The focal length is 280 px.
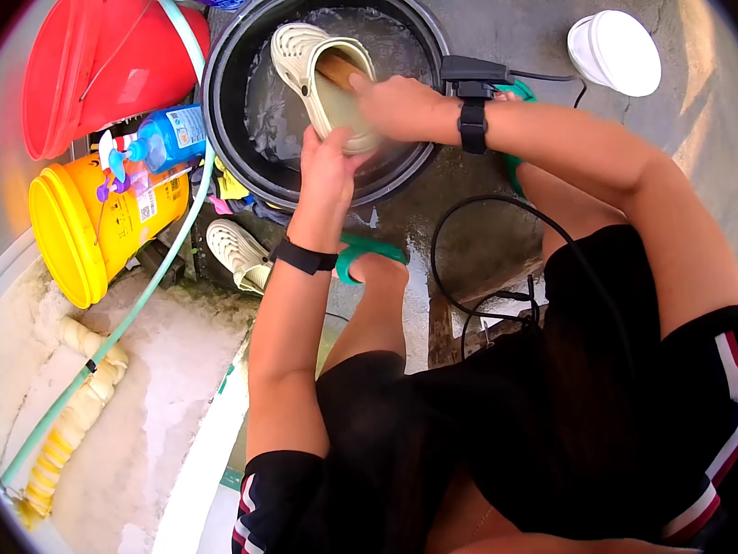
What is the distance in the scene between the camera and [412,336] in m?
0.858

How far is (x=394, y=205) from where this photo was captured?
2.015 ft

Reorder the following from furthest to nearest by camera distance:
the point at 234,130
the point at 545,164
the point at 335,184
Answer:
the point at 234,130
the point at 335,184
the point at 545,164

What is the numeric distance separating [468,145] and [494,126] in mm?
34

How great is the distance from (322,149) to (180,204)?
0.526m

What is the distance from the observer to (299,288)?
1.025 feet

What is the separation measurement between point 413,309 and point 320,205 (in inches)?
22.08

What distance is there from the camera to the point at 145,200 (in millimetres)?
455

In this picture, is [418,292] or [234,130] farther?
[418,292]

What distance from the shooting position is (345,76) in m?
0.338

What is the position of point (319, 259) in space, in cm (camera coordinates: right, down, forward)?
(-5.6, -2.0, 31.7)

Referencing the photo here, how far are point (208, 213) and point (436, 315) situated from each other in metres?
0.675

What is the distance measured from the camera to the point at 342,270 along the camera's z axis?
63.1 cm

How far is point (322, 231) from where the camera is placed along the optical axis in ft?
1.055

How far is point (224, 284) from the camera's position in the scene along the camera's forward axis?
0.803 meters

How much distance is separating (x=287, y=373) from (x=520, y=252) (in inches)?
24.52

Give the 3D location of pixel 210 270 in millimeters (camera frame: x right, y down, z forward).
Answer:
(-496, -18, 788)

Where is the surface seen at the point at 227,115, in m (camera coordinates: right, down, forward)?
(-0.242, -0.275, 0.384)

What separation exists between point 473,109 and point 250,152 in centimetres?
39.1

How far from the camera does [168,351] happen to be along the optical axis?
1.803 feet

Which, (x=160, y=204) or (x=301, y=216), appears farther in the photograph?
(x=160, y=204)

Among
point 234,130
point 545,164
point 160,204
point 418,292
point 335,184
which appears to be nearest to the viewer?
point 545,164
